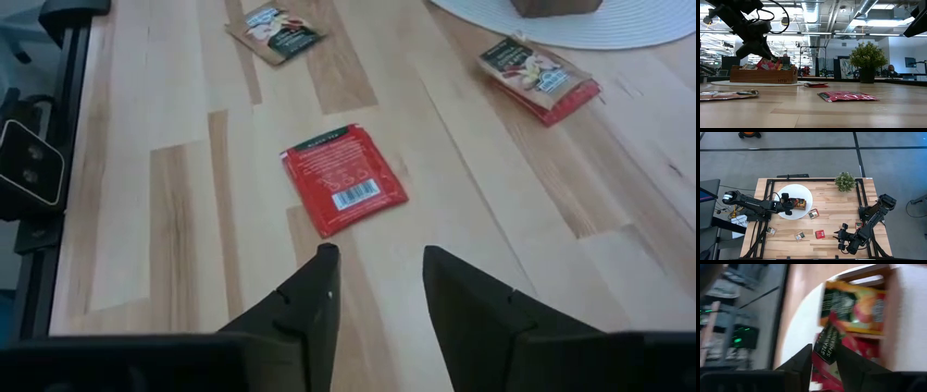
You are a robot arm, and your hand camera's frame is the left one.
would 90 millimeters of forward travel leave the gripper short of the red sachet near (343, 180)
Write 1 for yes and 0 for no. 1
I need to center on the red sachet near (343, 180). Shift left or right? left
